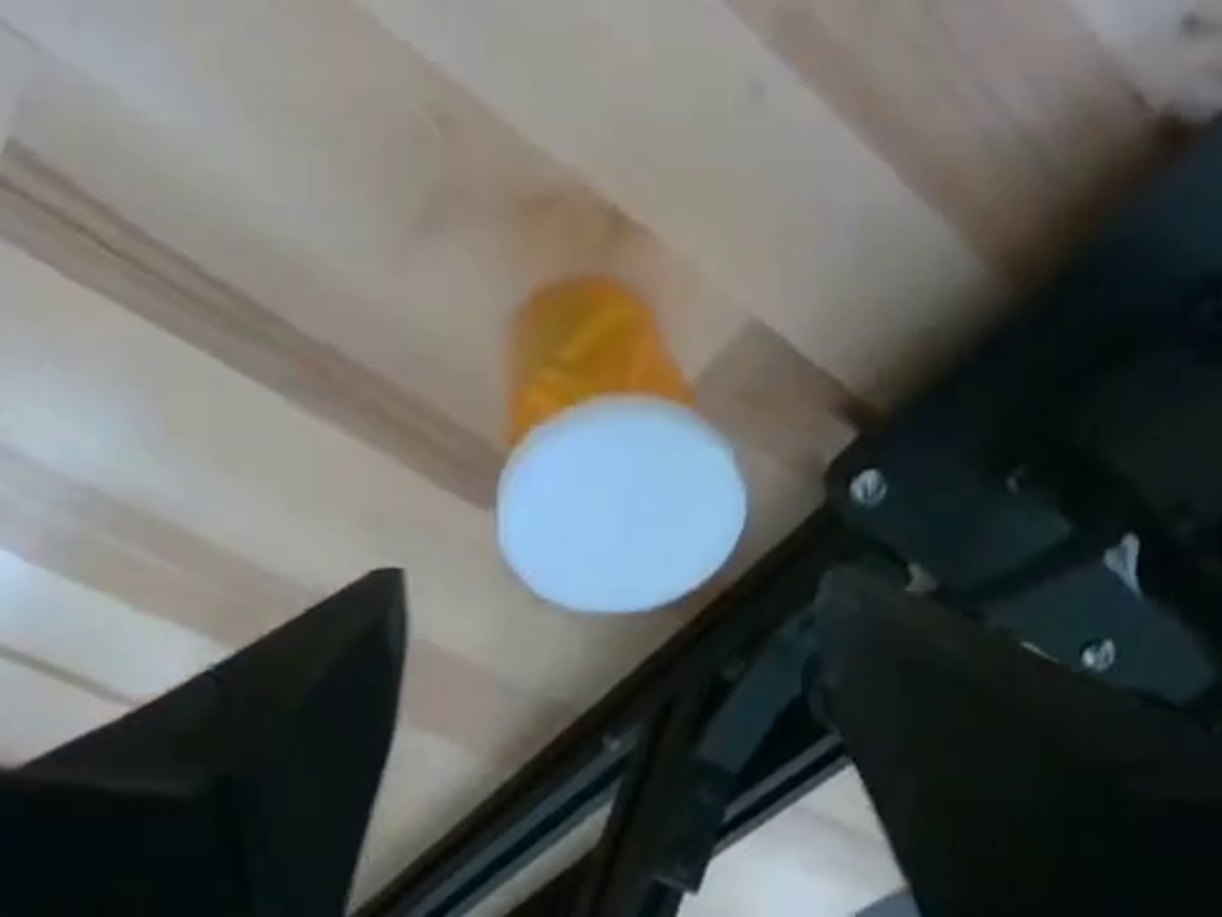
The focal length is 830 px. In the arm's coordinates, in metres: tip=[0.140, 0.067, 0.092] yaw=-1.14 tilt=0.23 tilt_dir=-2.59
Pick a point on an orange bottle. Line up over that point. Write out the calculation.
Orange bottle: at (604, 439)
Spot straight below the gripper: (594, 436)
Offset right in the picture ≈ 0.002 m
Offset up in the picture ≈ -0.001 m
Picture right, in the arm's axes = (cos(yaw), sin(yaw)) = (cos(-1.14), sin(-1.14)) = (0.418, -0.909)
Picture up, in the arm's axes = (-sin(yaw), cos(yaw)) = (0.909, 0.418)
Move = offset right · picture right + offset up · picture up = 0.002 · (0.418, -0.909) + (-0.001) · (0.909, 0.418) = (0.000, -0.002) m
New position = tip + move = (0.140, 0.067) + (0.000, -0.002) = (0.140, 0.065) m
Distance to move = √(0.000² + (-0.002)²) = 0.002 m
Lined up before the move (within 0.02 m)? 0.002 < 0.02, so yes
